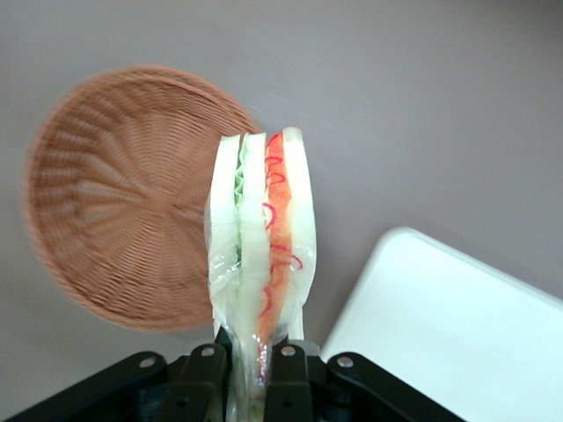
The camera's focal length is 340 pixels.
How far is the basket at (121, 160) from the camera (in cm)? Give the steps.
Real size: about 28.5 cm
Opposite edges: (100, 316), (163, 68)
Apparent size = sqrt((163 - 100)^2 + (316 - 68)^2) = 256 px
Depth = focal length * real size / apparent size = 340 * 28.5 / 256 = 37.9 cm
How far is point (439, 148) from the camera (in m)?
0.406
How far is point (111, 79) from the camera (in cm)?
35.9
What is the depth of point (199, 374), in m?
0.103
